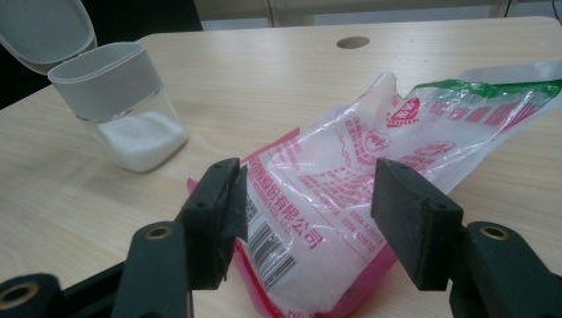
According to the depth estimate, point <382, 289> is 16 cm from the camera.
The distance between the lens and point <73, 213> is 26 cm.
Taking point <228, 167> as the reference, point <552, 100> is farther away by 5 cm.
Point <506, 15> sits 129 cm from the camera.
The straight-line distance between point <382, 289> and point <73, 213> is 27 cm.
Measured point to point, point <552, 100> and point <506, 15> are 157 cm apart.
